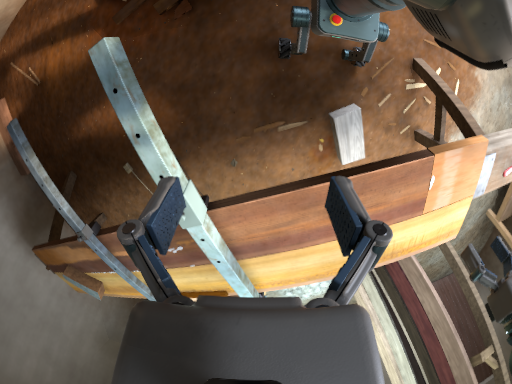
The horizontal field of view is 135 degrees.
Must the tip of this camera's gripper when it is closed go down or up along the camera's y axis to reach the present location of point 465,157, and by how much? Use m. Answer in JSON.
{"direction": "up", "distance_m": 0.096}

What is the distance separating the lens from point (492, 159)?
451 millimetres

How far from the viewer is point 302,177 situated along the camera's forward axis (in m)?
1.405

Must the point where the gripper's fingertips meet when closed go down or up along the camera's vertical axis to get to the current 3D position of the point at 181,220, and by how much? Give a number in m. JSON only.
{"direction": "down", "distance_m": 0.060}

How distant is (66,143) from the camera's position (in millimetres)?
1220

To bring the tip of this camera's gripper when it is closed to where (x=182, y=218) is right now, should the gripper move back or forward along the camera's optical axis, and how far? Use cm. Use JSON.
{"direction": "forward", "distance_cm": 29.9}

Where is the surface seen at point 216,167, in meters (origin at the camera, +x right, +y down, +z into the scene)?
(-0.252, -0.156, 1.369)

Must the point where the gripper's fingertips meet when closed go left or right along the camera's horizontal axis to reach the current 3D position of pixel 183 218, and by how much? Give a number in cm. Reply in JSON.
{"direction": "left", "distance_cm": 15.1}

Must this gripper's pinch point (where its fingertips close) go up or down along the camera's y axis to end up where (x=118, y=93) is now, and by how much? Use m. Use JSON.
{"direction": "up", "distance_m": 0.170}

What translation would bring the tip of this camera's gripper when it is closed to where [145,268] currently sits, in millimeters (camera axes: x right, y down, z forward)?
(-47, 33, -54)

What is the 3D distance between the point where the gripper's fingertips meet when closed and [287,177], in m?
1.289

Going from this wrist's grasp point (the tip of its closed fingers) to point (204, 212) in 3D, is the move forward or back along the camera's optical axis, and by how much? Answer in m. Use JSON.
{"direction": "forward", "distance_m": 0.360}

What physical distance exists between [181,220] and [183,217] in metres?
0.010

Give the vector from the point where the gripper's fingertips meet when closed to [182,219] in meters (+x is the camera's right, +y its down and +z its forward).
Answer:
(-0.154, 0.058, 0.301)

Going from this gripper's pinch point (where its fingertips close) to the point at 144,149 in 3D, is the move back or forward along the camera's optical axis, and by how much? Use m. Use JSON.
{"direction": "forward", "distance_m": 0.228}

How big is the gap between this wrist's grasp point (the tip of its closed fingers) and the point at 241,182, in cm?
130.4

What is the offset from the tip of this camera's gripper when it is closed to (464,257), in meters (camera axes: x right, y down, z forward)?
(0.317, 0.099, 0.075)

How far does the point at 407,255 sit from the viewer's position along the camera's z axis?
0.646 meters
